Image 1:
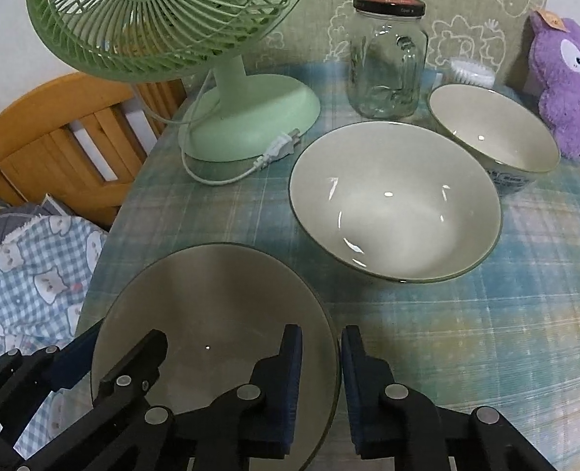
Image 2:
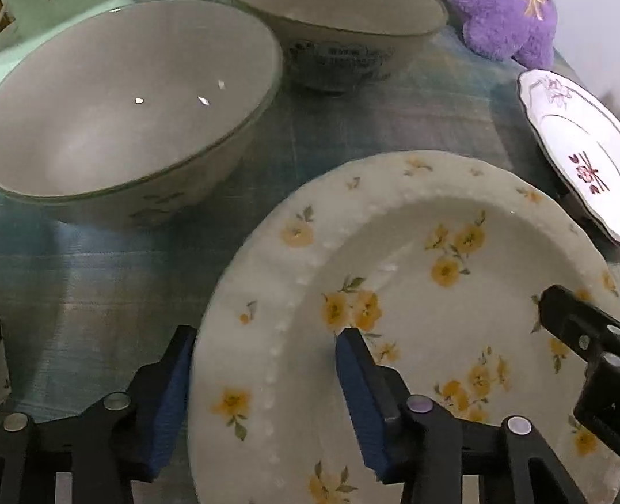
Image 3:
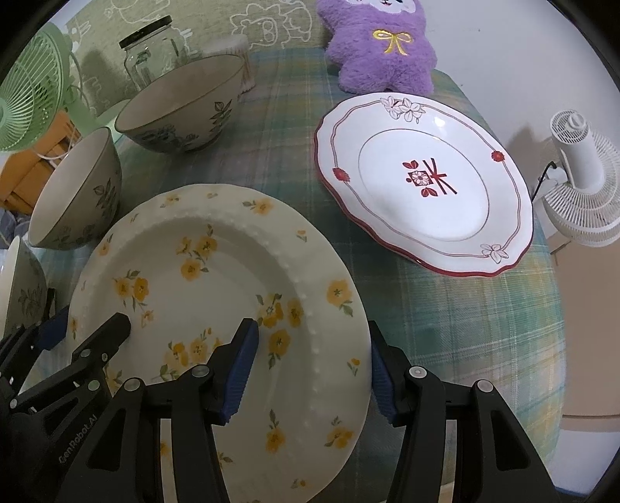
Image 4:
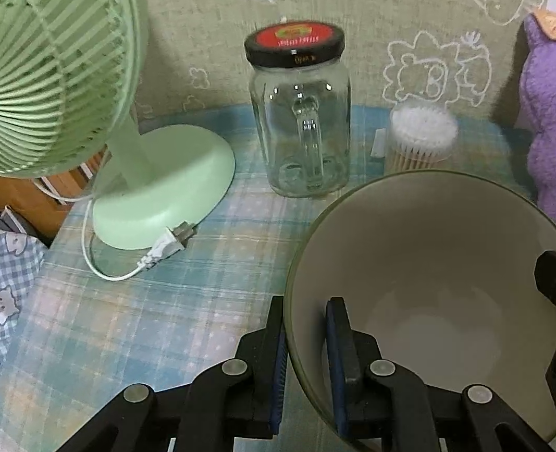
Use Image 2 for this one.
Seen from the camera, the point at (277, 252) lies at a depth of 11.9 centimeters.
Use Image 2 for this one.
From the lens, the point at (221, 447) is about 8.9 centimeters away.
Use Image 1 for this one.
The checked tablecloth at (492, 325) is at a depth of 16.6 centimeters.
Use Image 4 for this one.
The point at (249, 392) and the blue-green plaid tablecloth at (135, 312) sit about 20.3 centimeters from each other.
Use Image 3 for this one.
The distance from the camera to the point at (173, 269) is 13.7 centimeters.
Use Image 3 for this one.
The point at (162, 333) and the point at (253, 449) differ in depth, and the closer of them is the point at (253, 449).
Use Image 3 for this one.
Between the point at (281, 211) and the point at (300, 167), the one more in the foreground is the point at (281, 211).
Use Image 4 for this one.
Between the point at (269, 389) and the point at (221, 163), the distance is 26.6 centimeters.
